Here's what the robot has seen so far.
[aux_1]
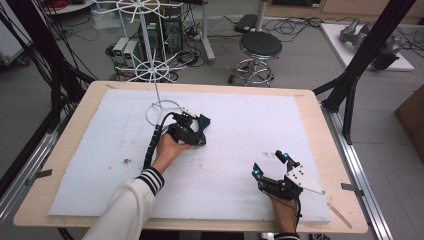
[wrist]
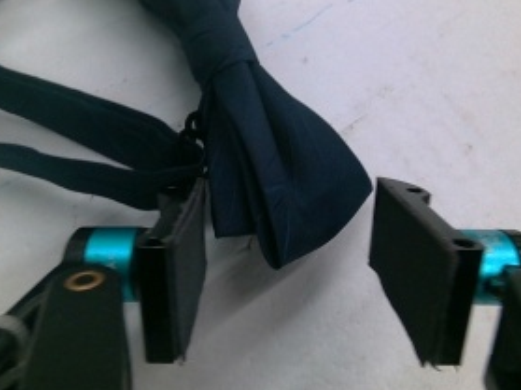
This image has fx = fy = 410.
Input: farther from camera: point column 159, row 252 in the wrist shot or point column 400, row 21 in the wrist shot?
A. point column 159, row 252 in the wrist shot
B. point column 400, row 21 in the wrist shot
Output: B
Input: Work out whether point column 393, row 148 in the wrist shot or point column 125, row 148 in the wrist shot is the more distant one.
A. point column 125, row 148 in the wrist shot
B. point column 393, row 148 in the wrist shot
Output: B
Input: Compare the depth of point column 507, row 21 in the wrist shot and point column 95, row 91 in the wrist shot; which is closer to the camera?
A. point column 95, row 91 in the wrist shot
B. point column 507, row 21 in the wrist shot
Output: A
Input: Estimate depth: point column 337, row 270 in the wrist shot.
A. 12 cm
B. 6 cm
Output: A
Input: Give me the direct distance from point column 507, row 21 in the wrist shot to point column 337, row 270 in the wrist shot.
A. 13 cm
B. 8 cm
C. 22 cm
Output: A
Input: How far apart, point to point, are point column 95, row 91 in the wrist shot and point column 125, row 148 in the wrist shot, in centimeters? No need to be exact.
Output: 2 cm.
